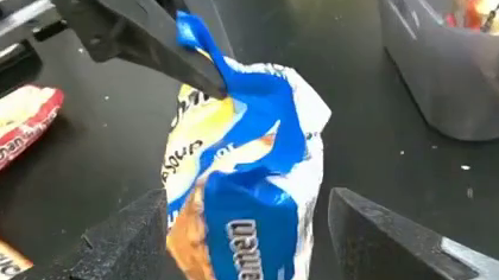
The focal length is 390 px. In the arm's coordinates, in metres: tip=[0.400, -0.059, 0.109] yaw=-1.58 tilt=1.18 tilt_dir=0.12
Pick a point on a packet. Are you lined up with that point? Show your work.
Packet: at (242, 165)
Going straight down, the gripper lands at: (268, 235)
Offset right in the image: about -0.003 m
Offset up in the image: about 0.016 m
Image right, in the arm's axes = (cos(yaw), sin(yaw)) = (cos(-1.58), sin(-1.58)) = (-0.009, -1.000)
Image up, in the arm's axes = (-sin(yaw), cos(yaw)) = (1.000, -0.009)
Move = offset right * image right + offset up * image up = -0.003 * (-0.009, -1.000) + 0.016 * (1.000, -0.009) = (0.016, 0.003) m
Goal = tip + move = (0.400, -0.059) + (0.016, 0.003) = (0.416, -0.056) m
Distance to move = sqrt(0.016^2 + 0.003^2) = 0.016 m
Lined up (within 0.02 m)? 0.016 < 0.02, so yes
